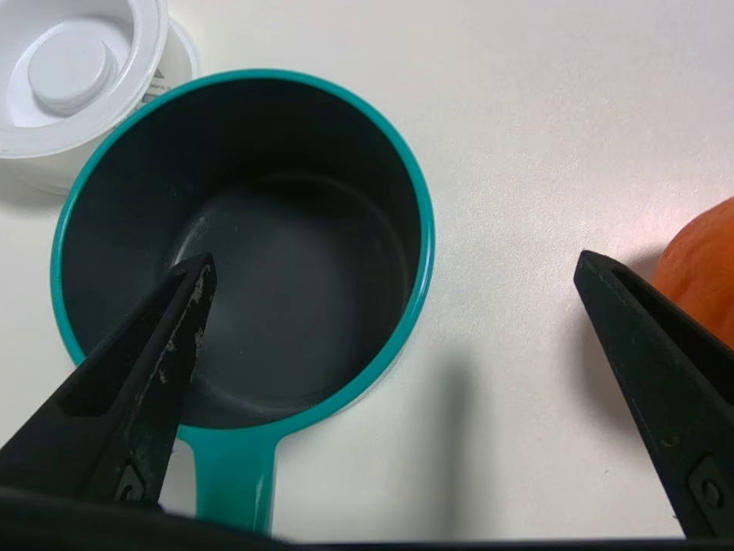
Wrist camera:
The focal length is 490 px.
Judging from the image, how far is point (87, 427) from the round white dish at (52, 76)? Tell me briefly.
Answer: Just about 206 millimeters.
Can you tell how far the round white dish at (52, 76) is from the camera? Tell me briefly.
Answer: The camera is 211 millimeters from the round white dish at (52, 76).
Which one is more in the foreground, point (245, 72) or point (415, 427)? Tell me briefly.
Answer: Point (245, 72) is closer.
